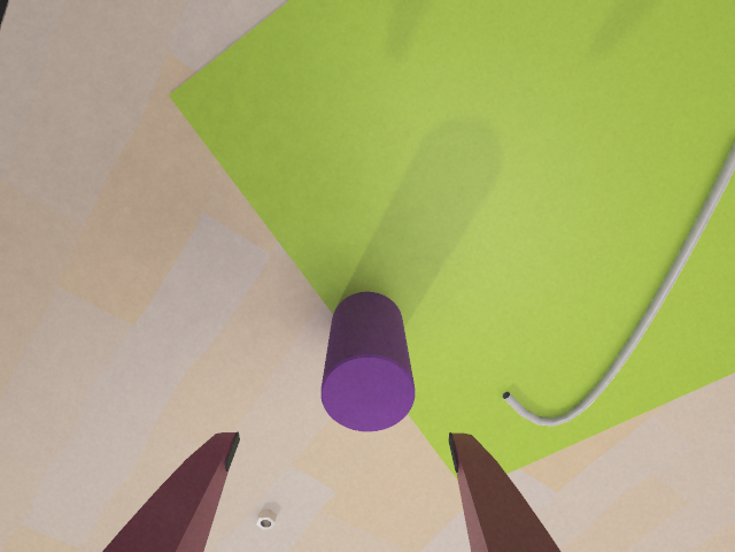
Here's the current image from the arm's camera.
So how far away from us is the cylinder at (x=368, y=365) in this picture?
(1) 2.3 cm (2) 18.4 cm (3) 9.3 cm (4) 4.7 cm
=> (2) 18.4 cm
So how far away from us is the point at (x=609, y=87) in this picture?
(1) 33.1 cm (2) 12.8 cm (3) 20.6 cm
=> (3) 20.6 cm
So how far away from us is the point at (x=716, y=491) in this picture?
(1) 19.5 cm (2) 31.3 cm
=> (2) 31.3 cm
